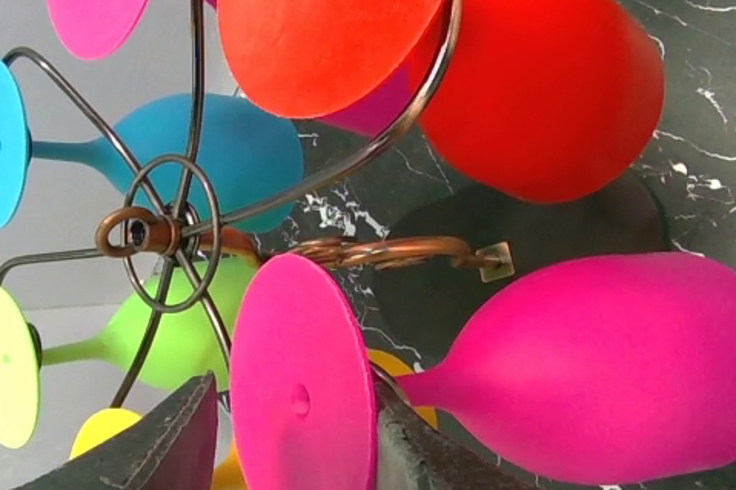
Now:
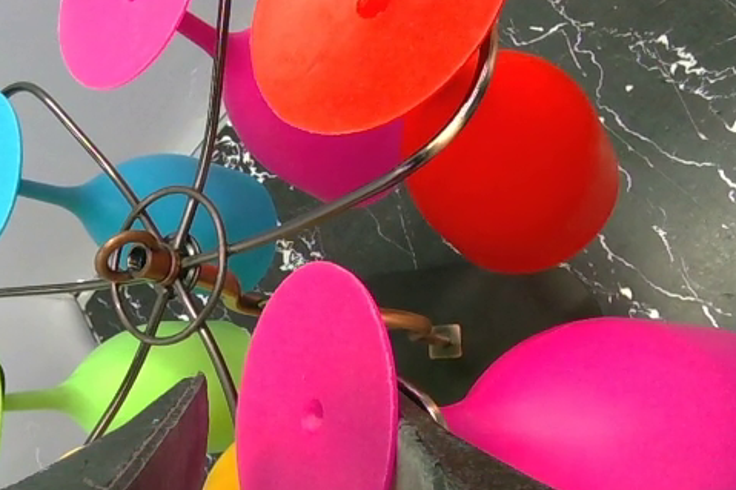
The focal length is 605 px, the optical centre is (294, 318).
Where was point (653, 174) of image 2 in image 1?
[688, 32]
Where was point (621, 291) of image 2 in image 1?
[674, 167]
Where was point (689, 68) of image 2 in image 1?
out of view
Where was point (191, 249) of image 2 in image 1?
[190, 218]
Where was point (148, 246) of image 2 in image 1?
[145, 220]
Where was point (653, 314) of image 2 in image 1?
[715, 185]
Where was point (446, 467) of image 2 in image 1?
on the gripper
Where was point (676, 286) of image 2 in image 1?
out of view
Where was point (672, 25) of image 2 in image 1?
out of view
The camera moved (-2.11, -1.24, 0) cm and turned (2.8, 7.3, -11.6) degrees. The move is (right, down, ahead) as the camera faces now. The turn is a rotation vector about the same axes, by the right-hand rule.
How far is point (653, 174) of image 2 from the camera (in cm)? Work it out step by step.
In image 1: (688, 32)
Lens distortion: small
Corrected for the turn = (688, 32) rotated by (-2.8, -7.3, 11.6) degrees = (622, 156)
Disparity in x = 622 − 653 = -31 px
Pixels from centre = 622 − 294 = 328 px
Depth = (focal length × move right − pixels from centre × move ahead) ÷ disparity = (605 × (-2.11) − 328 × 0) ÷ (-31) = (-1276.55 − 0) ÷ (-31) = -1276.55 ÷ (-31) = 41.2 cm
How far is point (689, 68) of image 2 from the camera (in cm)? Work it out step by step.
In image 1: out of view, so can't triangulate
Depth by eye ≈ 40.5 cm
